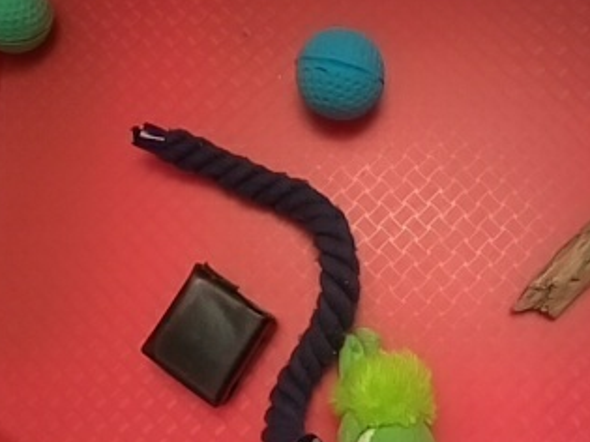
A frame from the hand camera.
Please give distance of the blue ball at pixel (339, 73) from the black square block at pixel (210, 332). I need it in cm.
That's roughly 12.9 cm.
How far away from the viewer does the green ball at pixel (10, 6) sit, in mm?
It's 314 mm away.
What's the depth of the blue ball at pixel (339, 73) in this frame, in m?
0.288 m or so.
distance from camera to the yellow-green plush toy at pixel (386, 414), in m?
Looks like 0.241 m.
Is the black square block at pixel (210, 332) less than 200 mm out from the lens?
no
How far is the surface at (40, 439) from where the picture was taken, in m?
0.288 m or so.
